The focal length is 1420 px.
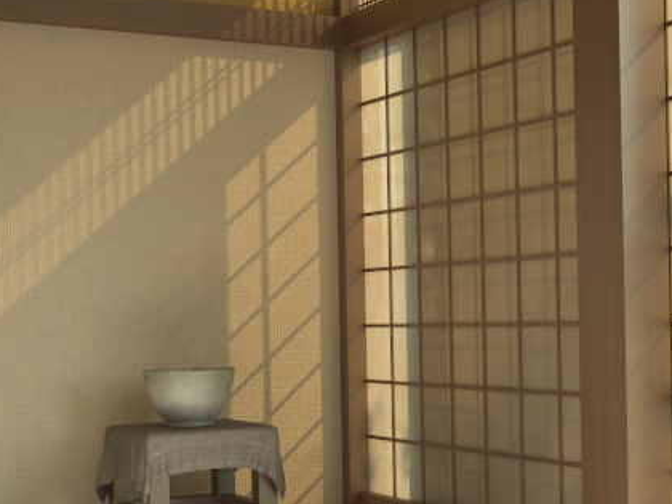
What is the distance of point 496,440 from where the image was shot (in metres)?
5.43

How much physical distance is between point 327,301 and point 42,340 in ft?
4.20

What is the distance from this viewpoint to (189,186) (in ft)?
20.3

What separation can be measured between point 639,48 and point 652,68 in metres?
0.08

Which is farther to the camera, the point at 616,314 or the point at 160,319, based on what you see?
the point at 160,319

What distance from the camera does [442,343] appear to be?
5808mm

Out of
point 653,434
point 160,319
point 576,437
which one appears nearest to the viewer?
point 653,434

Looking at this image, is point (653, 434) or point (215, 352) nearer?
point (653, 434)

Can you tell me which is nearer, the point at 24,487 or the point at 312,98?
the point at 24,487

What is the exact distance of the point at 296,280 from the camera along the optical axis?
638 centimetres

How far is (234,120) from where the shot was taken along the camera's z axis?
6283 mm

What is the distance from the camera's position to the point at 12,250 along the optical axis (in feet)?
19.2

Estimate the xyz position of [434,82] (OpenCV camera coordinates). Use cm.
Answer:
(41, -70, 586)

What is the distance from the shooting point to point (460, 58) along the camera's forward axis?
5.69m

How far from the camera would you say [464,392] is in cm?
564

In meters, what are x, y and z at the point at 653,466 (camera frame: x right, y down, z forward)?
(1.05, 0.71, 4.58)

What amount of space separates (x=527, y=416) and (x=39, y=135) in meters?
2.29

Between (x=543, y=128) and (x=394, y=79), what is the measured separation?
1.19m

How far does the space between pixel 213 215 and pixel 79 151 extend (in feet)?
2.06

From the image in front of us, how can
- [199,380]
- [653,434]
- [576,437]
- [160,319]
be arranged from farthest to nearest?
[160,319] > [199,380] > [576,437] > [653,434]

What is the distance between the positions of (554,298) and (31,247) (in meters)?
2.17

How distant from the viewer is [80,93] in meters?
6.00

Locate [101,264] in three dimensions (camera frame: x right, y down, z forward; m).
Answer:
(-0.96, 0.06, 6.00)
